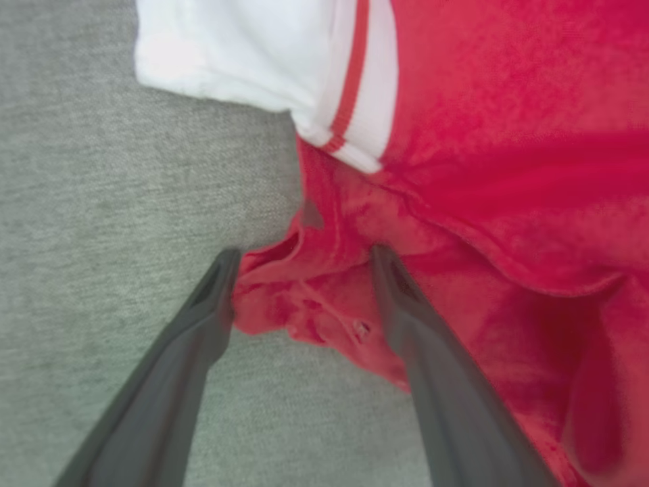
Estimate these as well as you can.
Does the spot at pixel <188, 291> sit beyond the 200 mm mark from the camera? nope
Find the distance between the spot at pixel <349, 103> and the camera. Reply in plain English. It's about 75 mm away.
How far does the spot at pixel <293, 132> lie from the point of view of this shot? Reply in plain English. 91 mm or so.
The spot at pixel <130, 47> and the spot at pixel <247, 452>: which one is nearer to the camera? Reply in plain English. The spot at pixel <130, 47>, by the look of it.
What is the Euclidean distance between the spot at pixel <349, 103> and the spot at pixel <293, 132>? Reply in plain English. It's about 22 mm.
